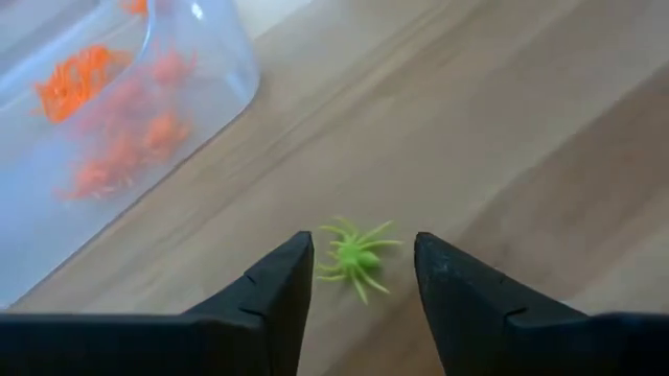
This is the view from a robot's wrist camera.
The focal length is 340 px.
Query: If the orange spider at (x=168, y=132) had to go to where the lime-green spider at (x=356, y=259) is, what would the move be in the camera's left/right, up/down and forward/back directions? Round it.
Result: right: 0.09 meters, down: 0.06 meters, back: 0.03 meters
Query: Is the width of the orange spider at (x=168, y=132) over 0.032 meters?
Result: nope
